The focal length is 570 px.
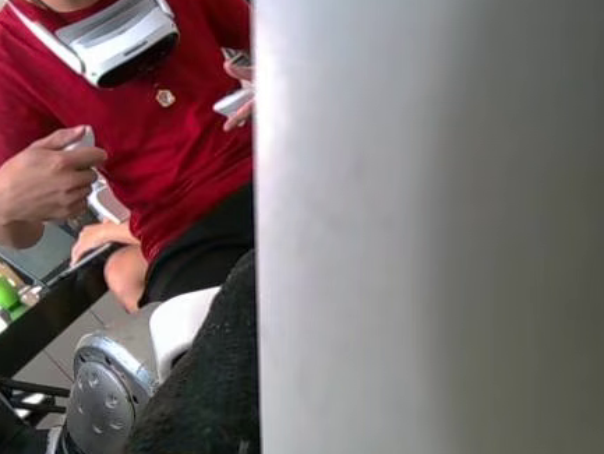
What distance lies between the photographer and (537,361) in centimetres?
4.0

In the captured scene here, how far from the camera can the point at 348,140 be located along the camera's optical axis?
0.039m

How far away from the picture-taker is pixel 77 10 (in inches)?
37.98

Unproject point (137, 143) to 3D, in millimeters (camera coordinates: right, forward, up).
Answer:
(-284, 1006, 145)

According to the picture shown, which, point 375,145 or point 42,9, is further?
point 42,9

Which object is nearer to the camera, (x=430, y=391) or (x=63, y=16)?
(x=430, y=391)

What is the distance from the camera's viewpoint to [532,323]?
39 mm

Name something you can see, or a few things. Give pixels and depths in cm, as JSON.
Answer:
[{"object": "red shirt", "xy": [113, 111], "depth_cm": 99.8}]

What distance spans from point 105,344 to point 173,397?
22.4 centimetres

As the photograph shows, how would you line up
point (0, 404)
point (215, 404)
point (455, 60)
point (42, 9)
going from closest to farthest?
point (455, 60) → point (215, 404) → point (0, 404) → point (42, 9)

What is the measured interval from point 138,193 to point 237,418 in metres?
1.000

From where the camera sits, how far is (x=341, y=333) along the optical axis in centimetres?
4.5

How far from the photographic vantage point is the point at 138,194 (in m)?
1.022

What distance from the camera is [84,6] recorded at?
964 millimetres

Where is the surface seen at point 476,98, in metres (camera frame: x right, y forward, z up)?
(0.011, 0.036, 0.008)

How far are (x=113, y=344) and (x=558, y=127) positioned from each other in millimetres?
266

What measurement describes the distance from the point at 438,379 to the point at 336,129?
20 mm

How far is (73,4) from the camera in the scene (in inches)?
37.69
